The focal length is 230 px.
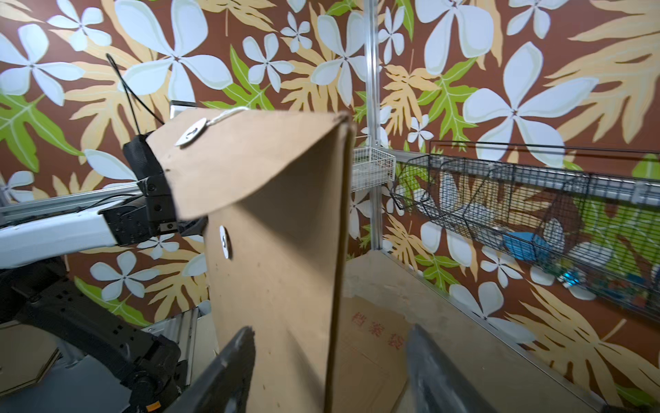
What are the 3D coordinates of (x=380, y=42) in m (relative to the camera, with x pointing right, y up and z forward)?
(0.175, 0.513, 0.781)

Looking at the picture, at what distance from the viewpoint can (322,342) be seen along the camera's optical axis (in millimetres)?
81

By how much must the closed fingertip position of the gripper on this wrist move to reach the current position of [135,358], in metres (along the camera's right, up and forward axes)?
(-0.360, -0.213, 0.335)

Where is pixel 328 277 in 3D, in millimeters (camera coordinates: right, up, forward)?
(0, -21, 72)

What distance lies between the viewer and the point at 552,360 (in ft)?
1.691

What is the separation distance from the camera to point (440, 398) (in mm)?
68

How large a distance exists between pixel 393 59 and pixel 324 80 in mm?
229

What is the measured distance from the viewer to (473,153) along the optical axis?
0.572 m

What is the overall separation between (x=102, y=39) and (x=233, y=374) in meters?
0.771

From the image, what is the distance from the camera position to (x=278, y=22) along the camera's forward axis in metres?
0.672

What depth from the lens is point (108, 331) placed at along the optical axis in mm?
419

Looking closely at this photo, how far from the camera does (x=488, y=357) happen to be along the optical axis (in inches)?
21.03

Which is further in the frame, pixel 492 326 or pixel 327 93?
pixel 327 93

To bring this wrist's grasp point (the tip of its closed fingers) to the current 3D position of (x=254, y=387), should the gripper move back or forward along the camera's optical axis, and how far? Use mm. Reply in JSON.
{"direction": "forward", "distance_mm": 79}

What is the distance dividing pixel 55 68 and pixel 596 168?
1077 mm

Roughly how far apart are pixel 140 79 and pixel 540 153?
2.980ft

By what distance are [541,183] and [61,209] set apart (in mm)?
1045

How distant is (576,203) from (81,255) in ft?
3.693

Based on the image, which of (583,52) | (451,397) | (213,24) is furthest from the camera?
(213,24)

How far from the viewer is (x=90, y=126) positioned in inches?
21.70

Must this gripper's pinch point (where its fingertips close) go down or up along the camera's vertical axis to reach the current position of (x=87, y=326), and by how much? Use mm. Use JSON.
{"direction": "down", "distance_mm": 143}

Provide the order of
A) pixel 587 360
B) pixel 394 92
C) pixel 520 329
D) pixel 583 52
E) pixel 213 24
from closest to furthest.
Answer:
1. pixel 583 52
2. pixel 587 360
3. pixel 520 329
4. pixel 213 24
5. pixel 394 92

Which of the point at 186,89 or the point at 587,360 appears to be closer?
the point at 587,360

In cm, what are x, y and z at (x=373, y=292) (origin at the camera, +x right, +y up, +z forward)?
(14.9, -26.6, 76.8)

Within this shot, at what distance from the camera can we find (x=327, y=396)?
8.6 cm

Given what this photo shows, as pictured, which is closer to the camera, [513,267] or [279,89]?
[513,267]

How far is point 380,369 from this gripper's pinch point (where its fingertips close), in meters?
0.537
